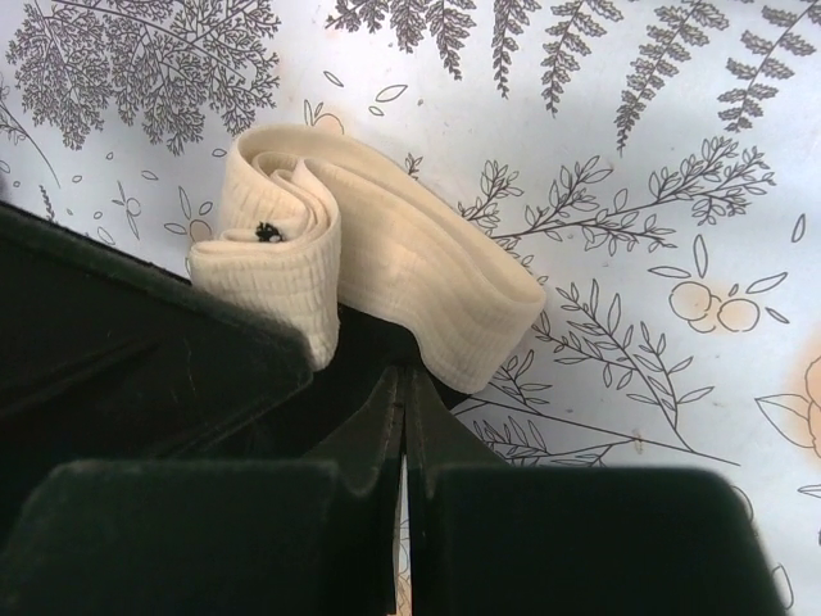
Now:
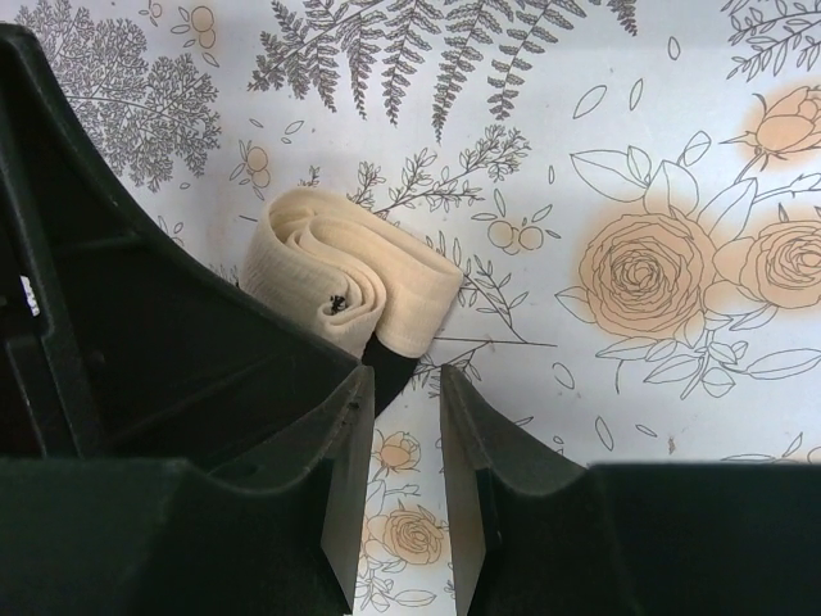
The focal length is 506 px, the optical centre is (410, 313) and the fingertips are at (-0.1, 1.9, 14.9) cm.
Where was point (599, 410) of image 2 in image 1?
[783, 557]
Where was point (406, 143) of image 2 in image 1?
[566, 143]
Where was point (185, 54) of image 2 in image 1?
out of view
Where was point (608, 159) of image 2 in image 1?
out of view
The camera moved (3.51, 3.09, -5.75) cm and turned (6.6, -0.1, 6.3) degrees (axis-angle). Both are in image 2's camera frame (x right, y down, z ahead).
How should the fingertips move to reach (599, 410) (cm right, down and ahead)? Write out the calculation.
Same point in image 1: (783, 557)
Lens distortion: small
Corrected for the turn = (783, 557) rotated by (-6.6, 0.1, -6.3) degrees = (837, 587)
Shift in x = 837 - 599 = 238 px
Pixels from centre = 837 - 410 = 427 px
Depth = (focal length * move right - pixels from centre * move ahead) / shift = (506 * 3.51 - 427 * (-5.75)) / 238 = (1776.06 - (-2455.25)) / 238 = 4231.31 / 238 = 17.8 cm
Right of the camera = (x - centre x) * depth / focal length = (599 - 410) * 17.8 / 506 = 6.6 cm
Down from the camera = (y - centre y) * depth / focal length = (410 - 313) * 17.8 / 506 = 3.4 cm
Offset = (right, down, depth) - fingertips = (6.6, 3.4, 17.8) - (-0.1, 1.9, 14.9) = (6.7, 1.5, 2.9) cm
Between the fingers? no
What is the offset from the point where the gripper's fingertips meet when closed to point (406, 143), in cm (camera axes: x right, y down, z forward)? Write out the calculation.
Same point in image 1: (566, 143)
Lens distortion: small
Corrected for the turn = (566, 143) rotated by (-6.6, 0.1, -6.3) degrees = (546, 190)
Shift in x = 546 - 406 = 140 px
Pixels from centre = 546 - 410 = 136 px
Depth = (focal length * move right - pixels from centre * move ahead) / shift = (506 * 3.51 - 136 * (-5.75)) / 140 = (1776.06 - (-782)) / 140 = 2558.06 / 140 = 18.3 cm
Right of the camera = (x - centre x) * depth / focal length = (406 - 410) * 18.3 / 506 = -0.1 cm
Down from the camera = (y - centre y) * depth / focal length = (143 - 313) * 18.3 / 506 = -6.1 cm
Offset = (right, down, depth) - fingertips = (-0.1, -6.1, 18.3) - (-0.1, 1.9, 14.9) = (0.0, -8.0, 3.4) cm
Between the fingers? no
